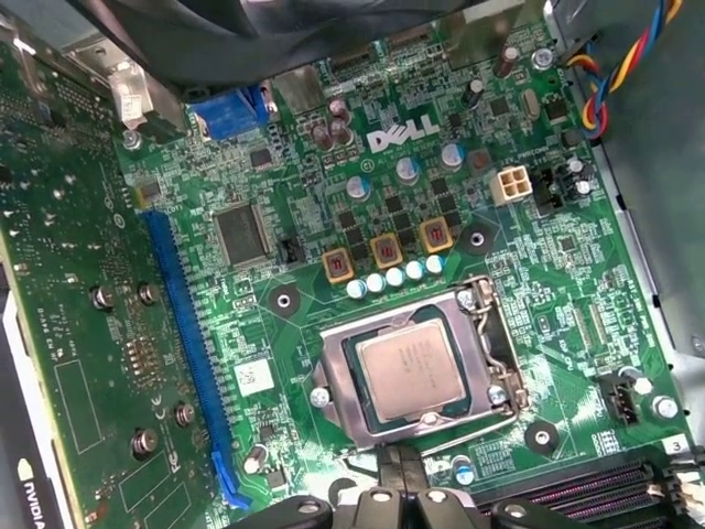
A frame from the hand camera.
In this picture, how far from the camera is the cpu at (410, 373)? 15.5 cm
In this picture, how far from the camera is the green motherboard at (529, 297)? 15.8 cm
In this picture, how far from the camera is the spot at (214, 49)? 10.3 cm
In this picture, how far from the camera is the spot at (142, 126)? 15.1 cm
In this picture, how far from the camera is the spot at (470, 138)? 16.1 cm
